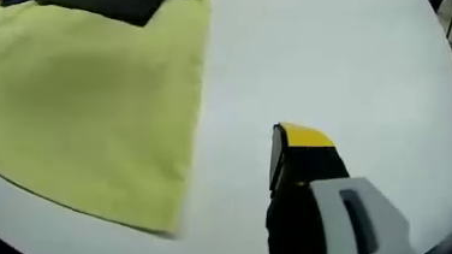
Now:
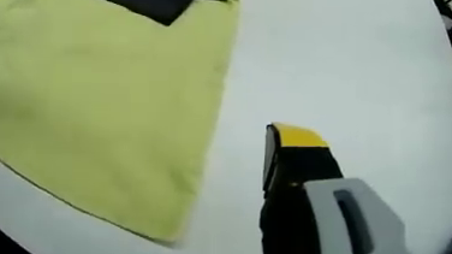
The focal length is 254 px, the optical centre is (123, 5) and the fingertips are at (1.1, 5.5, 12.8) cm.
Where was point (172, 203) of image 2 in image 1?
[163, 194]
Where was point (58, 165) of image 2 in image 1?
[49, 169]
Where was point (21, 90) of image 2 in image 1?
[9, 102]
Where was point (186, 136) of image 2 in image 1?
[170, 128]
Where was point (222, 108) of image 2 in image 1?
[202, 100]
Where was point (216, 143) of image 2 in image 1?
[200, 133]
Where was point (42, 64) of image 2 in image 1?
[28, 76]
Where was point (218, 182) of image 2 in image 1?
[205, 169]
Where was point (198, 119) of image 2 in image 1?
[180, 111]
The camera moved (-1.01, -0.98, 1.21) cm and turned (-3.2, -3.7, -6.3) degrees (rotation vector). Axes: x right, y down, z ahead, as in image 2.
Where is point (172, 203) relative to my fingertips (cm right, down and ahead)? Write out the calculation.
Same point in image 1: (163, 194)
Lens distortion: too large to triangulate
Depth by eye: about 13.1 cm
Right of the camera: about 3.3 cm
Down from the camera: about 13.4 cm
From the fingertips = (right, down, depth) - fingertips = (3.3, 13.4, 13.1) - (1.1, 5.5, 12.8) = (2.2, 7.9, 0.3) cm
Is that point where the fingertips would close? no
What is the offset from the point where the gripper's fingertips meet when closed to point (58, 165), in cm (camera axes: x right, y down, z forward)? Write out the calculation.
Same point in image 1: (49, 169)
Lens distortion: large, but it has little effect on this depth
Without the rotation = (49, 169) rotated by (3.2, 3.7, 6.3) degrees = (53, 139)
Disparity in y = 139 - 165 = -26 px
Pixels from centre = 139 - 5 = 134 px
Depth = (focal length * move down - pixels from centre * move ahead) / disparity = (254 * (-0.98) - 134 * 1.21) / (-26) = (-248.92 - 162.14) / (-26) = -411.06 / (-26) = 15.8 cm
Right of the camera: about -4.9 cm
Down from the camera: about 11.9 cm
From the fingertips = (right, down, depth) - fingertips = (-4.9, 11.9, 15.8) - (1.1, 5.5, 12.8) = (-6.0, 6.4, 3.0) cm
Is that point where the fingertips would close? no
